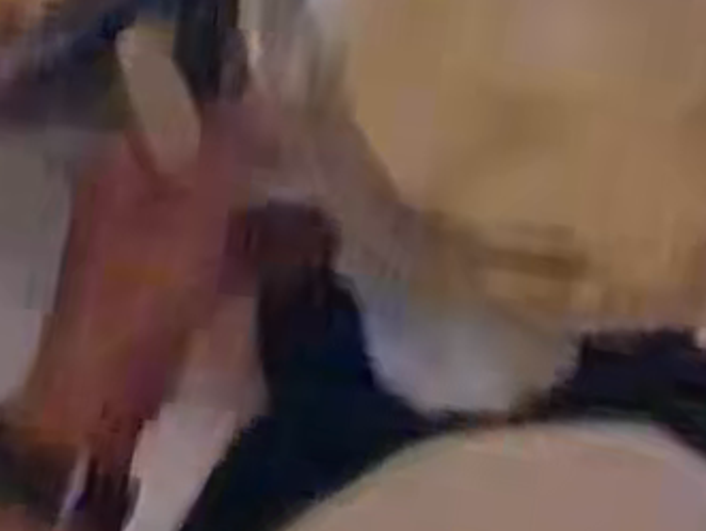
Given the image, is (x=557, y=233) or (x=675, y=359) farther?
(x=557, y=233)

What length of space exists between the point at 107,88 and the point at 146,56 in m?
0.019

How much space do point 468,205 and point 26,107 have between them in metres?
0.192

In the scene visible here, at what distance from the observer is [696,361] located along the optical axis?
19.08 inches

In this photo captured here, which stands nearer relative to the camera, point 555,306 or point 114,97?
point 114,97

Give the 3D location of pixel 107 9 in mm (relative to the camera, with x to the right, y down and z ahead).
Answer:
(-94, -98, 556)

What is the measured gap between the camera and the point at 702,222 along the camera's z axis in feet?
1.991

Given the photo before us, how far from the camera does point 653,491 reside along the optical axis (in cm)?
46.3

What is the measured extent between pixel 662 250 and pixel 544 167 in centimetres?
5.9

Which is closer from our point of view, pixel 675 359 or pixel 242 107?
pixel 675 359

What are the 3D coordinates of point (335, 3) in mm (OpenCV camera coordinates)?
(-7, -115, 641)

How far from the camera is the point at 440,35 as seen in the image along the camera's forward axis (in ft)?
2.093

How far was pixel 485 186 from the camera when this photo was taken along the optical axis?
0.630 m

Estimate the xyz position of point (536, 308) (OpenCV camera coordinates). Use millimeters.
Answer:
(76, 17, 619)

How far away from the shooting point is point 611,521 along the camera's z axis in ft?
1.506

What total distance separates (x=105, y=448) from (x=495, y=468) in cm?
14.1

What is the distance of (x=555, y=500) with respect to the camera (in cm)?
46.1

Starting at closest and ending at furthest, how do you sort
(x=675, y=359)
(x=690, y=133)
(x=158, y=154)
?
(x=675, y=359), (x=158, y=154), (x=690, y=133)

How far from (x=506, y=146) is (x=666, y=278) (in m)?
0.086

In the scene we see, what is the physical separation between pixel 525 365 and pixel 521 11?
150 mm

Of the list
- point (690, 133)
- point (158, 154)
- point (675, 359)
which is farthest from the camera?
point (690, 133)

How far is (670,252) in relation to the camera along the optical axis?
60.8 cm

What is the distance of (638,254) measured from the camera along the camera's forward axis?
2.009 feet
